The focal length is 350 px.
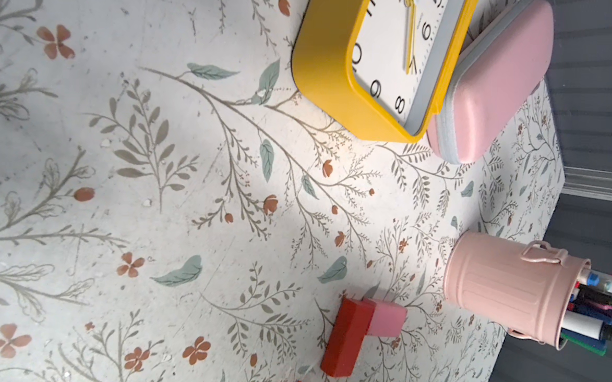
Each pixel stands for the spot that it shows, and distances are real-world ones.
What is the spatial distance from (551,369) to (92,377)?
2.502 feet

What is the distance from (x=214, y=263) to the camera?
0.196 m

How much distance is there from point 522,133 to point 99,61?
520 mm

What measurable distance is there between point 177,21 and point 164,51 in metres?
0.015

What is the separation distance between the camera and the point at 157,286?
6.83 inches

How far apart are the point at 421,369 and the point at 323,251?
268mm

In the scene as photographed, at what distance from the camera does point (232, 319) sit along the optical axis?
21.1cm

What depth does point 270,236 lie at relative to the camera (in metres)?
0.222

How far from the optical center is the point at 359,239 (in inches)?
11.41

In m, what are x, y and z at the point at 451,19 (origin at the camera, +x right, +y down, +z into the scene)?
(0.097, -0.107, 0.257)

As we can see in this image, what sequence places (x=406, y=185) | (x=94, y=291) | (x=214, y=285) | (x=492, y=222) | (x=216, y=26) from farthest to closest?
1. (x=492, y=222)
2. (x=406, y=185)
3. (x=214, y=285)
4. (x=216, y=26)
5. (x=94, y=291)

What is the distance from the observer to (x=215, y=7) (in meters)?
0.174

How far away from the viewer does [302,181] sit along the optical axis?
0.234m

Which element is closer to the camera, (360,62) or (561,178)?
(360,62)

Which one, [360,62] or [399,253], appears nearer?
[360,62]

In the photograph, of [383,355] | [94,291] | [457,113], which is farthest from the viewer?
[383,355]

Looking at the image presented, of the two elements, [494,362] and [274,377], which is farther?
[494,362]

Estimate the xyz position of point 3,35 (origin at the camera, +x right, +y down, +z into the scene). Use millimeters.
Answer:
(-107, -51, 120)

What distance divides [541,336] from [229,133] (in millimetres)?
361

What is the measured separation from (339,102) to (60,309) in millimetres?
173

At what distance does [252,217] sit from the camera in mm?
210

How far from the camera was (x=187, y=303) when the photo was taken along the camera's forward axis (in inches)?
7.37

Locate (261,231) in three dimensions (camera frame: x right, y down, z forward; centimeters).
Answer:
(-2.9, 2.4, 21.6)
